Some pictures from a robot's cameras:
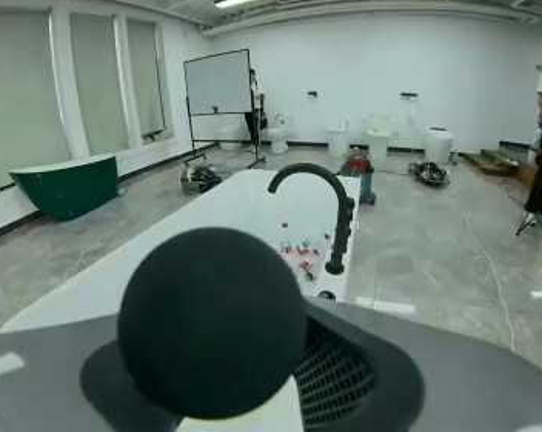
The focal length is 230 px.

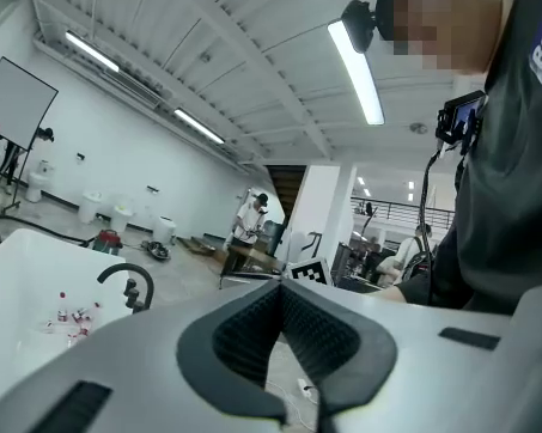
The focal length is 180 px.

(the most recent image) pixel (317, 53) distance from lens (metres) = 1.41
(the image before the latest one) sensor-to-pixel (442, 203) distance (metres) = 2.24
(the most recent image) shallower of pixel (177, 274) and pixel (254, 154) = pixel (177, 274)
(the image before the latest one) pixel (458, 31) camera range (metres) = 2.68
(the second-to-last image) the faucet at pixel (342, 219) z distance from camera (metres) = 0.59
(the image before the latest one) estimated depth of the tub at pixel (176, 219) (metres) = 1.01
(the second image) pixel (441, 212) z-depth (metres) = 5.53
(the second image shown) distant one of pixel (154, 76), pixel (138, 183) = pixel (138, 183)
